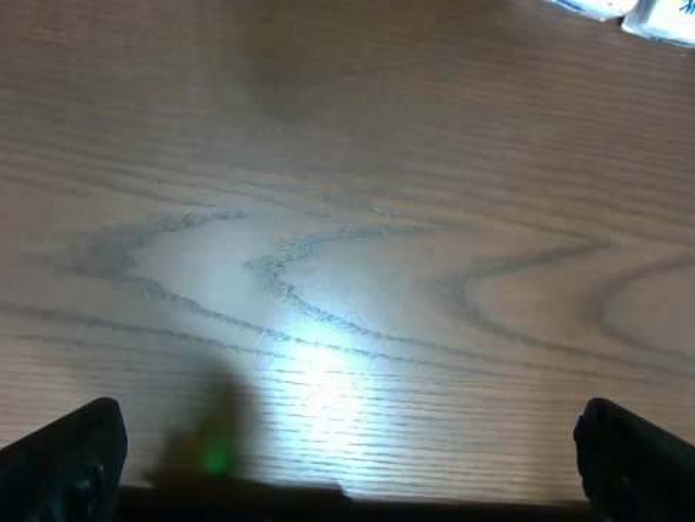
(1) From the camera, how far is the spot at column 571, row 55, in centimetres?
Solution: around 25.7 centimetres
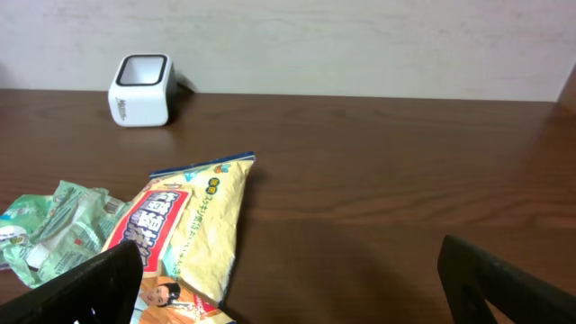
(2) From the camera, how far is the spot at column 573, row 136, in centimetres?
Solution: around 46.8 centimetres
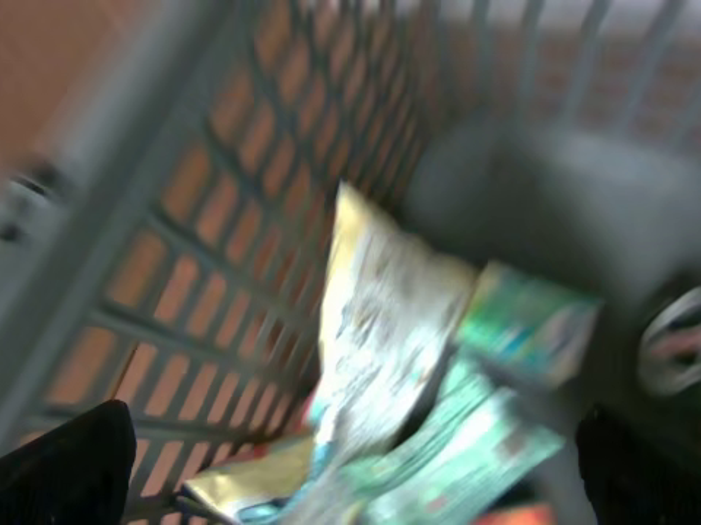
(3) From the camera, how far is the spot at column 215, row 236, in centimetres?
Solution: around 19.6 centimetres
